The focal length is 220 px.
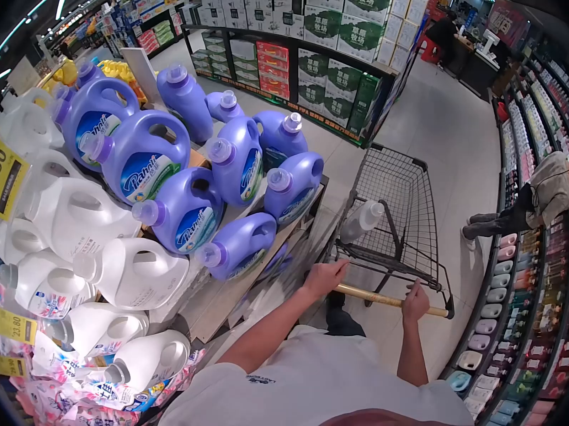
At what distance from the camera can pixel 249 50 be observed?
1.622 metres

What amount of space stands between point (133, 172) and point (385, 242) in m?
1.251

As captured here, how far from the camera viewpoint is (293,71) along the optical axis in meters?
1.642

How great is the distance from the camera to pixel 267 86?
200.2 centimetres

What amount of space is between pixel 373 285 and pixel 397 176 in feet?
2.739

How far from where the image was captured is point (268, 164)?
0.791 m

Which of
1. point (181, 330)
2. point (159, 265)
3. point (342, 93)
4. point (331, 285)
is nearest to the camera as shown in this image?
point (159, 265)

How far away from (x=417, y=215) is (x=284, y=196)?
2.869ft

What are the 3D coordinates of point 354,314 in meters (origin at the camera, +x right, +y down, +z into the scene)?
(0.524, 0.764, 1.465)

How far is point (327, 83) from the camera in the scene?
1.547m

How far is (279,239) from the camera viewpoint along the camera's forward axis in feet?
2.400

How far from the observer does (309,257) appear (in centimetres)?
158.8

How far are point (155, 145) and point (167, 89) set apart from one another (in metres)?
0.185

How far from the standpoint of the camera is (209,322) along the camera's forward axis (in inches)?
25.32

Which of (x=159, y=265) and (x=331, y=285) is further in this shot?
(x=331, y=285)

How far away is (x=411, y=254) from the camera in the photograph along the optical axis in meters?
0.993

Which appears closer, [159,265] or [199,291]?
[159,265]

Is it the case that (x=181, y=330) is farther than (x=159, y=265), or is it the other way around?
(x=181, y=330)

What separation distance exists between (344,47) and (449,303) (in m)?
1.596

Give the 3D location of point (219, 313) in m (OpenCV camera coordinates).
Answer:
(-0.219, 0.339, 0.658)

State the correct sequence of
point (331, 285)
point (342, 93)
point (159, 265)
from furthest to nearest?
point (342, 93)
point (331, 285)
point (159, 265)

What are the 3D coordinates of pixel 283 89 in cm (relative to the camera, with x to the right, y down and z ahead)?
(-1.2, -119.7, 188.3)

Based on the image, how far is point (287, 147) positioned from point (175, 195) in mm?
362
